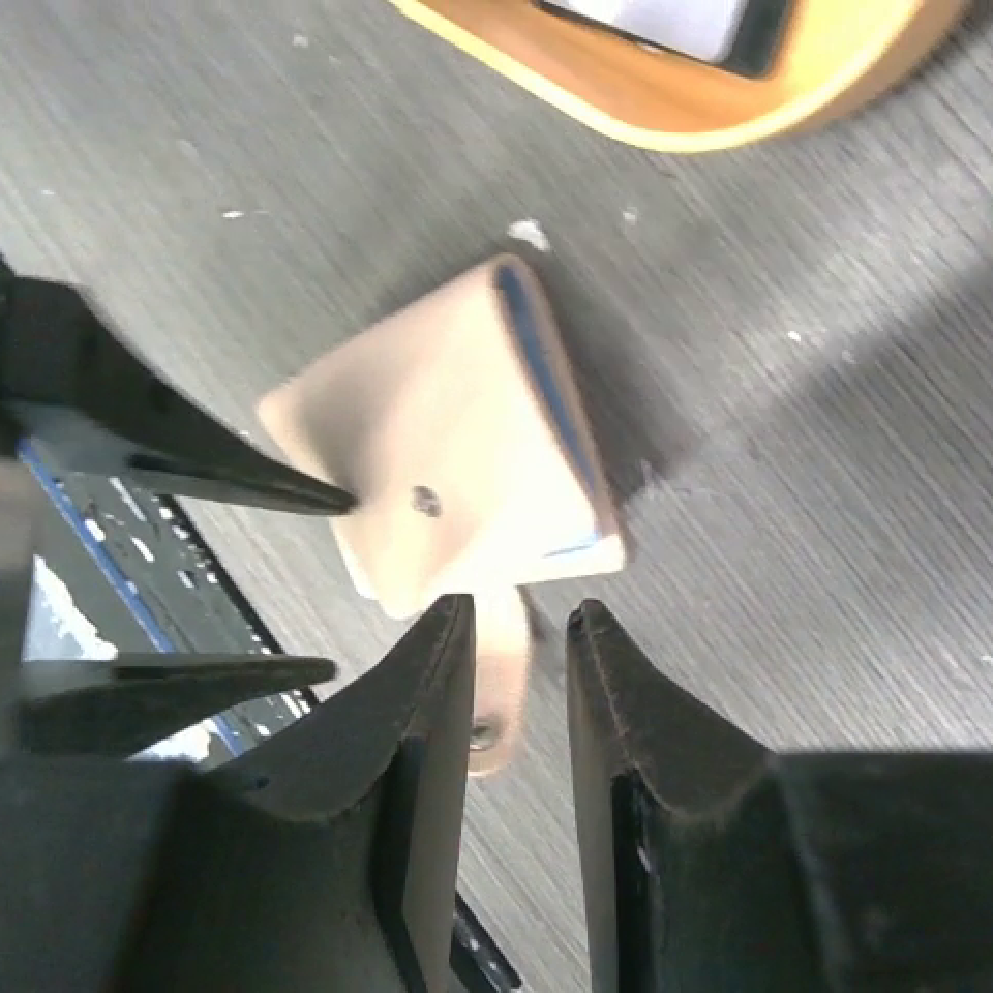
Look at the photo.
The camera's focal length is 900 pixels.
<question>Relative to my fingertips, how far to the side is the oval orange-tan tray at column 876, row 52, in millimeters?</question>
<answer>49 mm right</answer>
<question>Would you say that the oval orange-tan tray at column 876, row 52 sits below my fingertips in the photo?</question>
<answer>no</answer>
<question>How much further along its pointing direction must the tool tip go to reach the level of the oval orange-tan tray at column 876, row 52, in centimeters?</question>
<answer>about 4.2 cm</answer>
